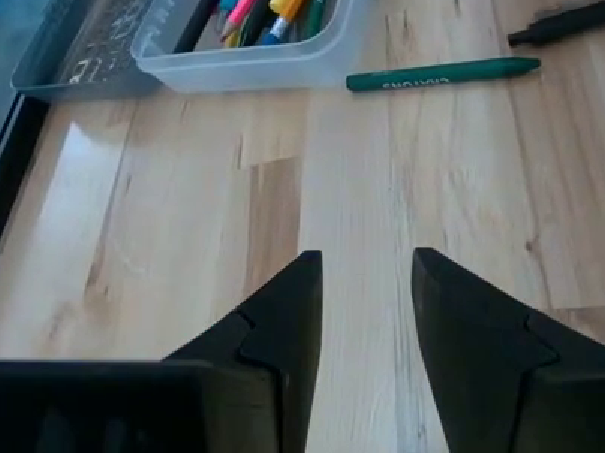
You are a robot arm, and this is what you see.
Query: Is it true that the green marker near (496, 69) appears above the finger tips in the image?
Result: Yes.
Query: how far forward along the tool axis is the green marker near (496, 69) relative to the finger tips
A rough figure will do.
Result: 12 cm.
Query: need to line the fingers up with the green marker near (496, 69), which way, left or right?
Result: Right.
